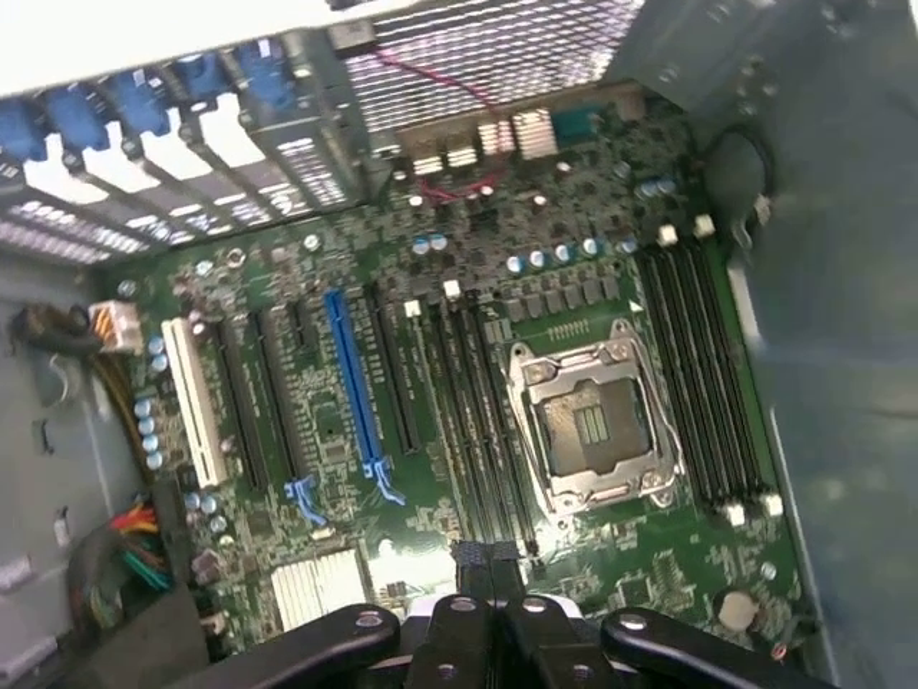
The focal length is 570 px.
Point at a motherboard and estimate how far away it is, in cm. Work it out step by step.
Position in the image: (396, 379)
Edge pixels: (160, 503), (745, 360)
Span in the image = sqrt((745 - 160)**2 + (503 - 360)**2) = 602 px
Physical span ~ 31.5 cm
Distance = focal length * physical span / span in the image = 570 * 31.5 / 602 = 29.8 cm
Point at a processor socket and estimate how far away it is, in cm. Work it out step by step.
Position in the image: (600, 441)
Edge pixels: (578, 348), (611, 501)
Span in the image = sqrt((611 - 578)**2 + (501 - 348)**2) = 157 px
Physical span ~ 8.3 cm
Distance = focal length * physical span / span in the image = 570 * 8.3 / 157 = 30.1 cm
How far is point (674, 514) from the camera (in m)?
0.30
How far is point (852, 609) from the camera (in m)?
0.27
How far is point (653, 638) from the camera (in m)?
0.09
